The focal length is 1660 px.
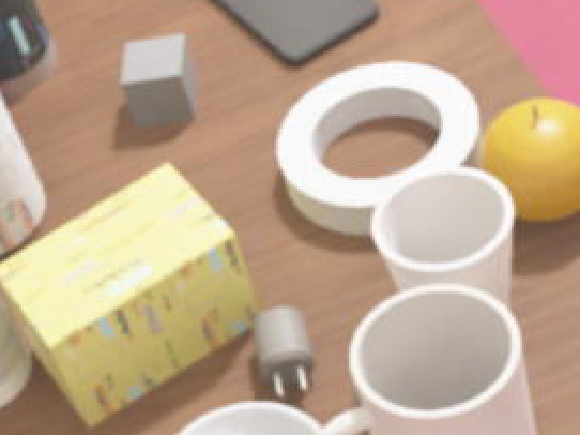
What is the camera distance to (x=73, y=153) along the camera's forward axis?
103.5 cm

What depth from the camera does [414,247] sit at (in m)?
0.866

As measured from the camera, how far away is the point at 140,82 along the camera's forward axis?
1.010m

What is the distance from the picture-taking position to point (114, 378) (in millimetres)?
869

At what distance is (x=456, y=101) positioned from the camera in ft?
3.143

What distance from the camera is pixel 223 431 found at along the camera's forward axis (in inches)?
33.15

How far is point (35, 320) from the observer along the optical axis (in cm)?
84.5

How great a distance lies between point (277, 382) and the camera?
2.803 ft

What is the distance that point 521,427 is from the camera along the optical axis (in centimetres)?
74.4
